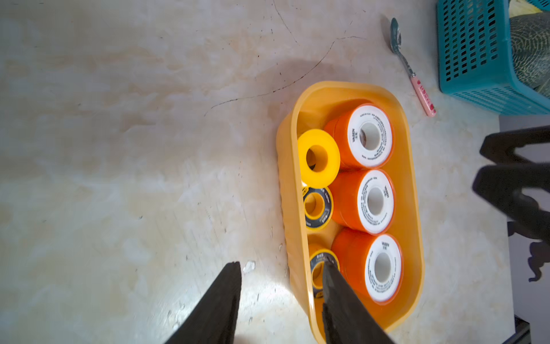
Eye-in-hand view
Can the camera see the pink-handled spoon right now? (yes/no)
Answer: Yes.
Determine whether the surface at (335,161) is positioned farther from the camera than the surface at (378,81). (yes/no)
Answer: No.
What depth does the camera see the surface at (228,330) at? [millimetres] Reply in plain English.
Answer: The range from the camera to the surface at (228,330) is 82mm.
